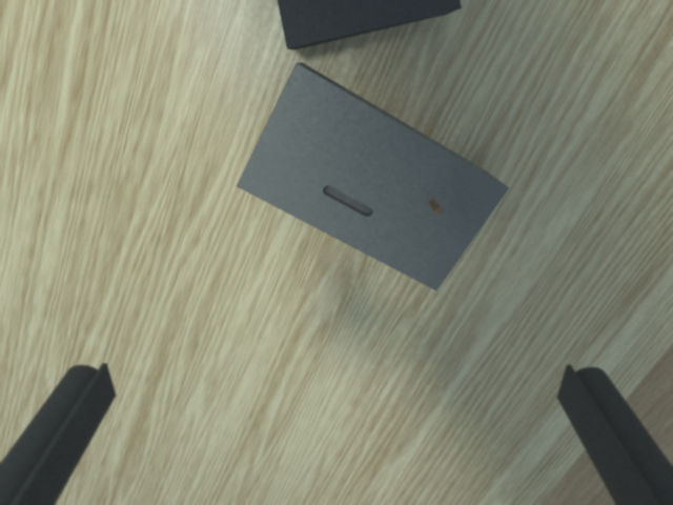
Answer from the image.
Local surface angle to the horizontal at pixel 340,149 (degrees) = 0
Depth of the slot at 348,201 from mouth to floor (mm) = 9
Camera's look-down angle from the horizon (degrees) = 68
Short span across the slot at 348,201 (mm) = 7
